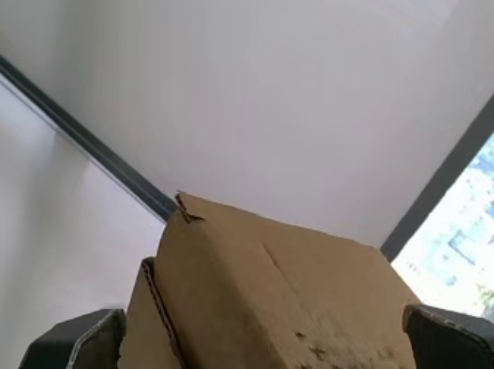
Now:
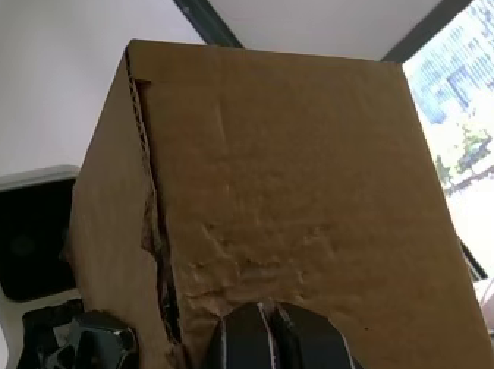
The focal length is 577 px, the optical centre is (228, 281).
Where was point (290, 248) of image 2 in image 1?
moved
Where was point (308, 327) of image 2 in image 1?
on the gripper
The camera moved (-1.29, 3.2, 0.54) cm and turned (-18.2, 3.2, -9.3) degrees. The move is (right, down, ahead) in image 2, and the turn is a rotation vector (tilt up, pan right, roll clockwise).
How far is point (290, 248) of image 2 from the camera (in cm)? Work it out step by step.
In image 1: it moved, so can't triangulate
Estimated depth ≈ 11.0 cm
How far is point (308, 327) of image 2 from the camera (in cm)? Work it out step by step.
In image 1: it moves with the camera, so can't triangulate
Estimated depth ≈ 8.4 cm
